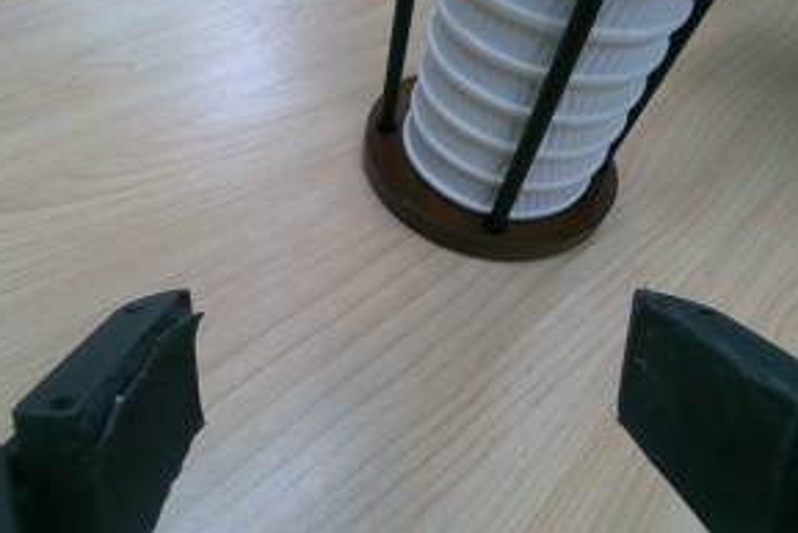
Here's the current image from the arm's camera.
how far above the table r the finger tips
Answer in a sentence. The tool tip's height over the table is 8 cm.
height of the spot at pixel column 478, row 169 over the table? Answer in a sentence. Relative to the table, the height of the spot at pixel column 478, row 169 is 3 cm.
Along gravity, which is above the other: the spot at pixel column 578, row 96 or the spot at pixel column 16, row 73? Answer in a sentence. Of the spot at pixel column 578, row 96 and the spot at pixel column 16, row 73, the spot at pixel column 578, row 96 is higher.
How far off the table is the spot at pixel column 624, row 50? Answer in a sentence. Relative to the table, the height of the spot at pixel column 624, row 50 is 8 cm.
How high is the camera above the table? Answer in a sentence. The lens's height over the table is 17 cm.
